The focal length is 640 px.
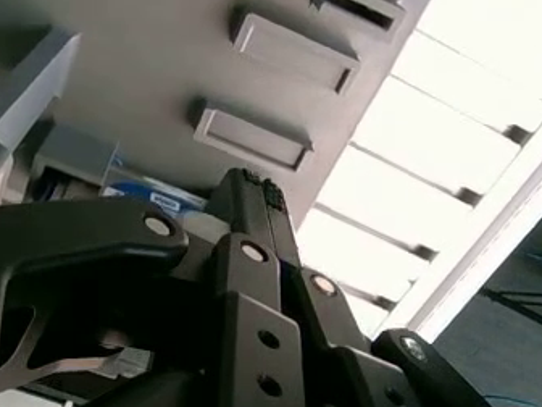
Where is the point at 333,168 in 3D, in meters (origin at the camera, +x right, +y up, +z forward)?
(0.031, 0.018, 0.339)

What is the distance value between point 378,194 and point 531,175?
80 mm

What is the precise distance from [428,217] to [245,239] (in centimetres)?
25.3

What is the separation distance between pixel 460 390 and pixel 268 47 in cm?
21.3

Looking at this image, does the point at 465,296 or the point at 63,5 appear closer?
the point at 63,5

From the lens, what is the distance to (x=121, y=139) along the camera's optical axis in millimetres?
322

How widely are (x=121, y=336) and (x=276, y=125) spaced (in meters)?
0.23

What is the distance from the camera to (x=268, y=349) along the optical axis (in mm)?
92

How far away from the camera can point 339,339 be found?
112mm

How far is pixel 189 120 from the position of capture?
31.9cm

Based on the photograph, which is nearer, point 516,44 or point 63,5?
point 63,5

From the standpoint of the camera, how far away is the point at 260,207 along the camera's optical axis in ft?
0.50

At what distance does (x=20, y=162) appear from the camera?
324mm

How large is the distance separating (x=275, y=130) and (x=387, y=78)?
0.196ft

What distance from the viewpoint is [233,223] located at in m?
0.14

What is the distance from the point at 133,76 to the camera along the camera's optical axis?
307mm

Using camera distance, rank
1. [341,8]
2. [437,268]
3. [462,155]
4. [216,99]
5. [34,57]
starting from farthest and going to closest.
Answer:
[437,268] → [462,155] → [216,99] → [341,8] → [34,57]

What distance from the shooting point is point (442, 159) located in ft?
1.14

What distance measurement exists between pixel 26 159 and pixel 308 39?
15.4 cm

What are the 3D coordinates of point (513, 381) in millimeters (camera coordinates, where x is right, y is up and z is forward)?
(568, -421, 1536)

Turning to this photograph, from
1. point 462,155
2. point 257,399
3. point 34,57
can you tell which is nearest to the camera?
point 257,399

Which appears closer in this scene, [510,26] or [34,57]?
[34,57]

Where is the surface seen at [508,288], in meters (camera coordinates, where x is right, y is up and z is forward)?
(0.511, -0.185, 1.430)
